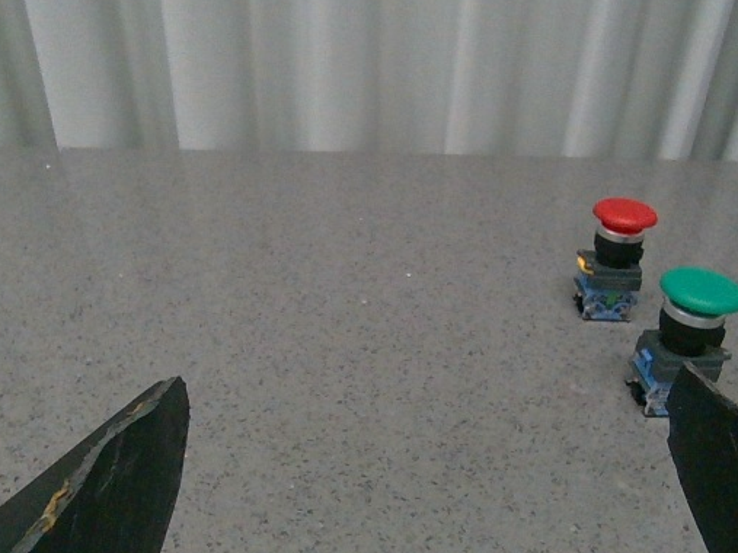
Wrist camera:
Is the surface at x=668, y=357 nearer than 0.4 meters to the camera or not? Yes.
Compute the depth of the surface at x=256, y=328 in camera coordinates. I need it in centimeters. Approximately 37.8 centimeters.
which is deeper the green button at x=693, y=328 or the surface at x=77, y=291 I think the surface at x=77, y=291.
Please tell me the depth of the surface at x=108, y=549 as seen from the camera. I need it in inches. It's about 2.9 inches away.
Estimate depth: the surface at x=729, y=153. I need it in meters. Somewhere near 0.697 meters.
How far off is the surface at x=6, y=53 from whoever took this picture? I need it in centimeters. Estimated at 67.3 centimeters.
